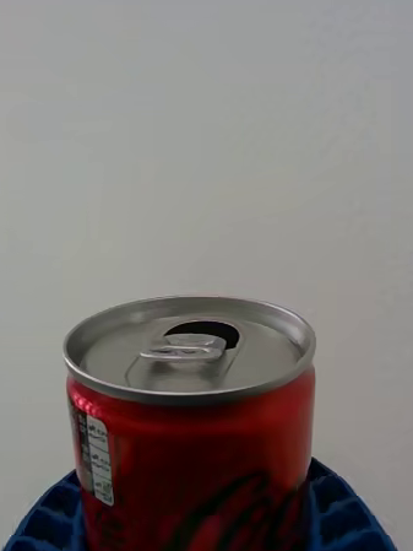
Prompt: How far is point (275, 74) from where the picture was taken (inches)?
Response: 9.2 inches

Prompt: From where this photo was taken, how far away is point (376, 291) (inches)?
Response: 9.2 inches

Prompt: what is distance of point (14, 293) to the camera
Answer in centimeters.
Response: 34.0 centimeters

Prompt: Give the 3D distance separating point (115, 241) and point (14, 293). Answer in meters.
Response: 0.101 meters

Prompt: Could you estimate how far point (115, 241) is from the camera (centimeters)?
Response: 29.3 centimeters

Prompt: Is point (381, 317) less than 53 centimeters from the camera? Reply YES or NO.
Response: YES

